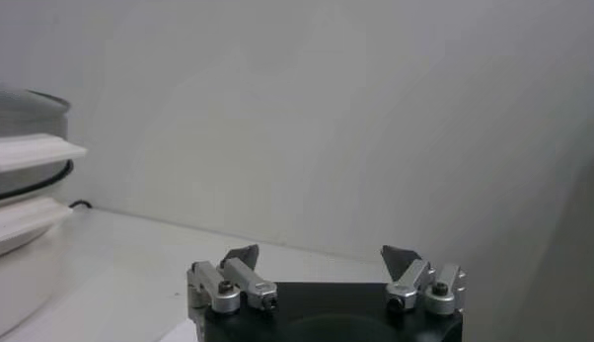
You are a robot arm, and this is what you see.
Between the point at (28, 68) and the point at (468, 70), which is nearer the lens?

The point at (468, 70)

Between the point at (194, 180) and the point at (443, 82), which is nearer the lens?

The point at (443, 82)

I want to know how far the point at (345, 133) is from the camera. Roughly is fine.

566 mm

Looking at this photo, what's the depth of the point at (393, 80)? Roughly is fine.

539 mm

How far does the camera sit from the point at (526, 34)? Roughly is fine.

499 mm

How far do you reckon the point at (468, 70) is from the point at (393, 80)? Roughly is fine.

120 mm

